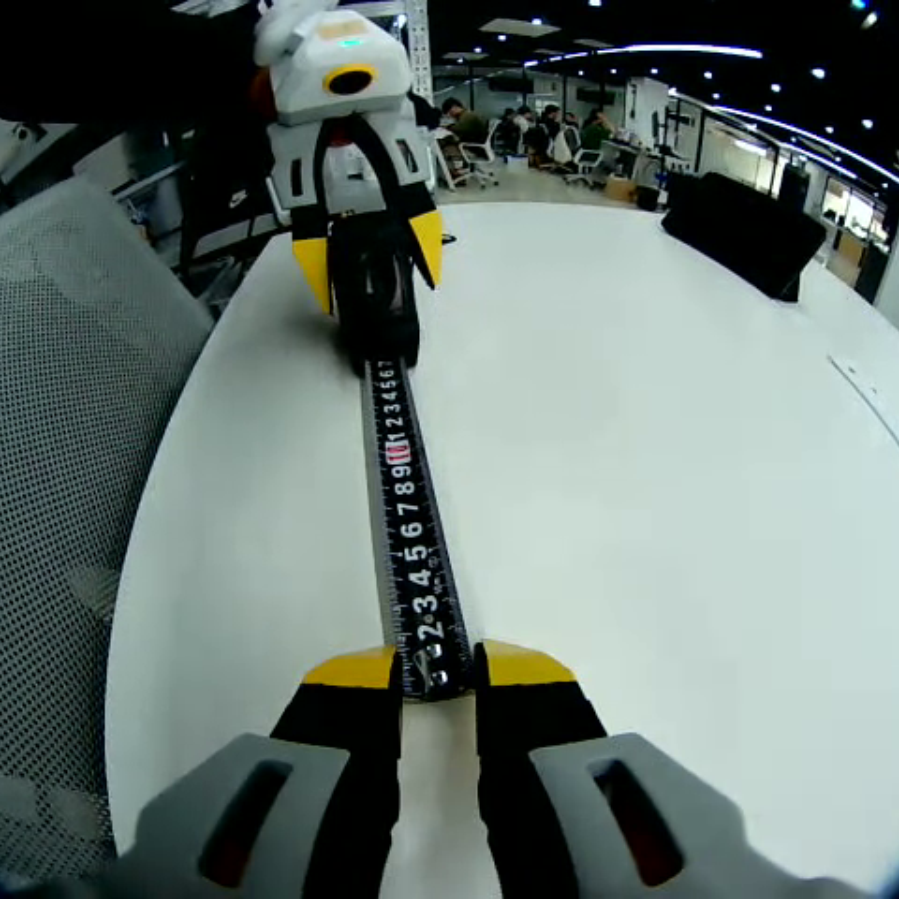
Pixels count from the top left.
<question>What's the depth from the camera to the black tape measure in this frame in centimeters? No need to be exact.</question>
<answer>~12 cm</answer>
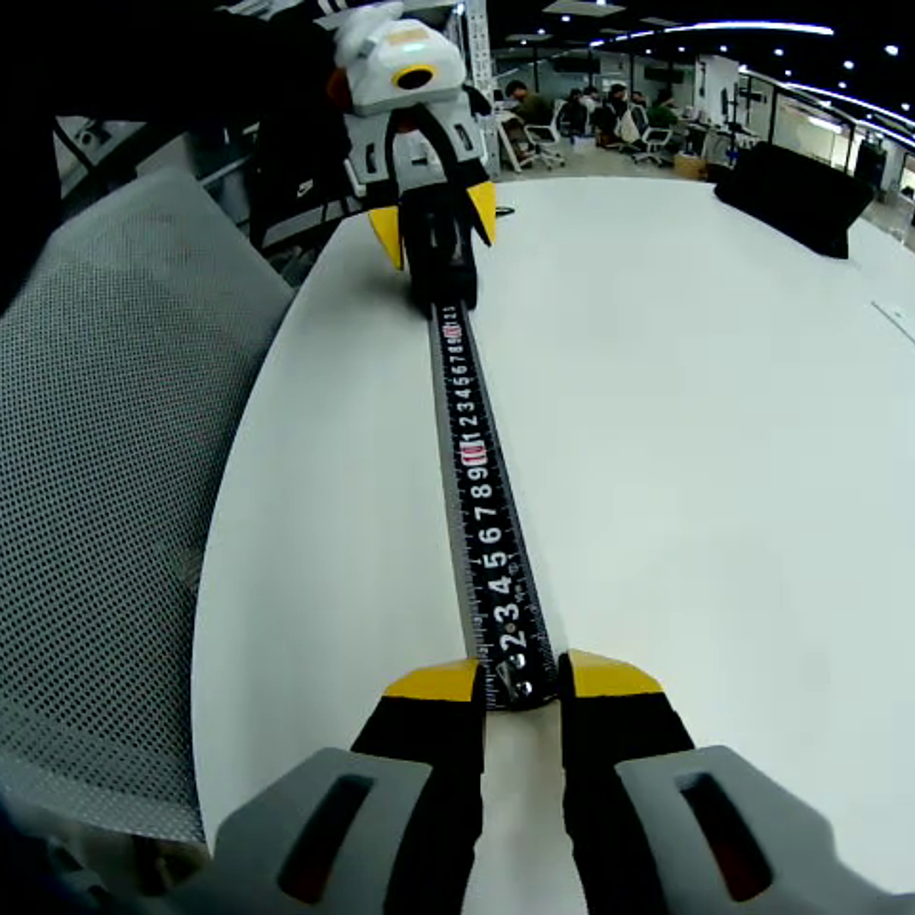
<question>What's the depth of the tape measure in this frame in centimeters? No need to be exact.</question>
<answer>~12 cm</answer>
